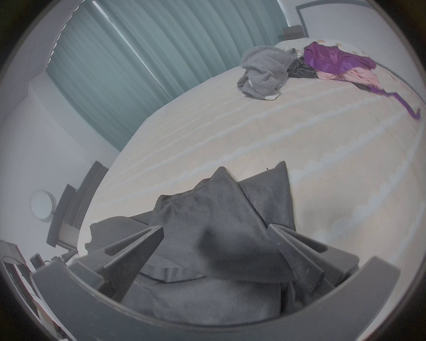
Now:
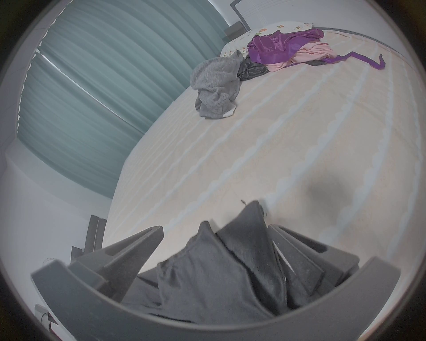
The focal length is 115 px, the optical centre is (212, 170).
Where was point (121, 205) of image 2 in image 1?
[130, 155]
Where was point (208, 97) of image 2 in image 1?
[257, 76]
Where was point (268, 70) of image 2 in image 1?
[317, 76]
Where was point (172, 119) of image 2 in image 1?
[208, 91]
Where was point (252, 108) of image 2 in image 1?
[295, 100]
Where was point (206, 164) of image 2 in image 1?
[236, 132]
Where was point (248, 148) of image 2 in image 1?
[284, 128]
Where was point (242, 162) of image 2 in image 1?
[275, 138]
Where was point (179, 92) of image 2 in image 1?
[221, 72]
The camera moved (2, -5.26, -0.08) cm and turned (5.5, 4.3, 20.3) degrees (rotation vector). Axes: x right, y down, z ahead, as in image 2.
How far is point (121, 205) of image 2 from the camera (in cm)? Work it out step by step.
In image 1: (130, 155)
Lens distortion: too large to triangulate
Depth by eye ≈ 50.6 cm
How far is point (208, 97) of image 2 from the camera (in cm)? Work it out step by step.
In image 1: (257, 76)
Lens distortion: too large to triangulate
Depth by eye ≈ 25.2 cm
